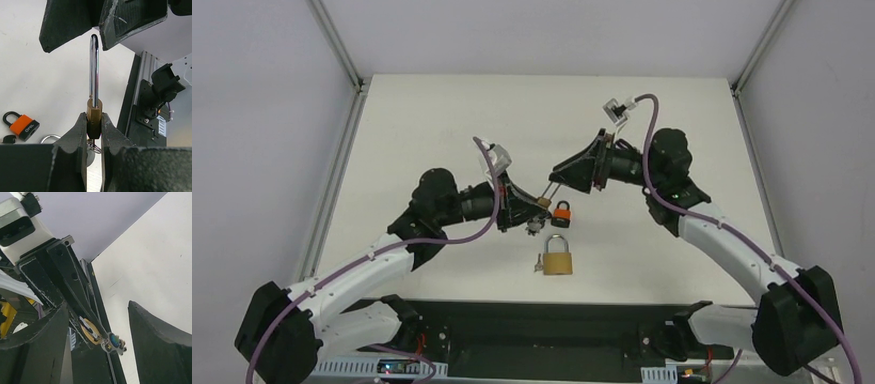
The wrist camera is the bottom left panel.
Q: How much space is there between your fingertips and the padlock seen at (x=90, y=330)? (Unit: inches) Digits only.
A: 2.3
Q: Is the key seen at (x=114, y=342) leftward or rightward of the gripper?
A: right
